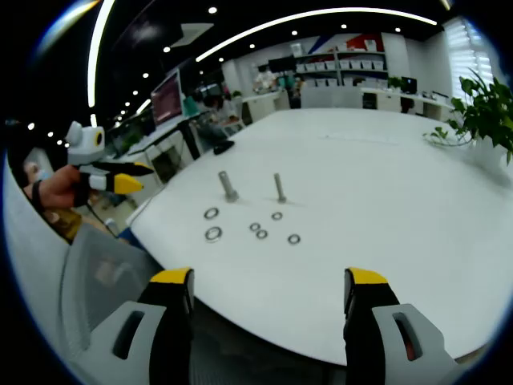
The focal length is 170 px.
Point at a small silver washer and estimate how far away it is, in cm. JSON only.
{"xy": [294, 238], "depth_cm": 25.2}
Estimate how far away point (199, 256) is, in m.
0.264
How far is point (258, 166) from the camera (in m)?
0.478
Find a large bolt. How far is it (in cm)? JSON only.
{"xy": [230, 194], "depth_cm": 36.4}
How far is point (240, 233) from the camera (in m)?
0.288
